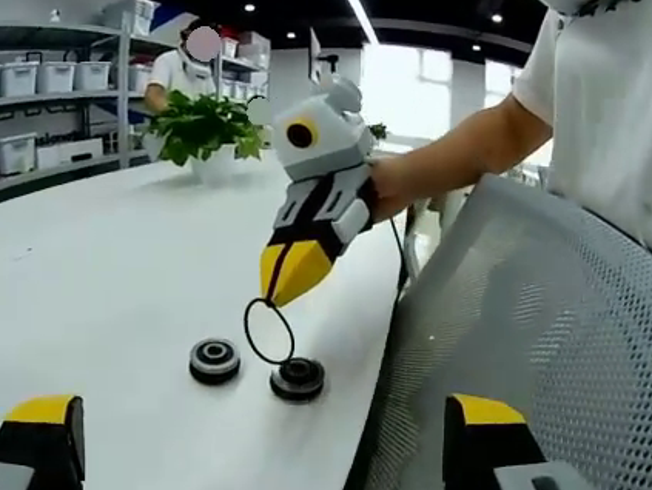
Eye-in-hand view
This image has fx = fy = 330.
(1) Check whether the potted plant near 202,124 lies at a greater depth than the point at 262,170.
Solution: no
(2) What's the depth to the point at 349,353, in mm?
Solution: about 299 mm
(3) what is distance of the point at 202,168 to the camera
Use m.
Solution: about 0.944 m
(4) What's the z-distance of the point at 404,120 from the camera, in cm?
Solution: about 509.7 cm
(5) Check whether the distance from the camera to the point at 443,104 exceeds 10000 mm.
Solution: no
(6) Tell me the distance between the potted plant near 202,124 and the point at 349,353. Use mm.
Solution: about 841 mm
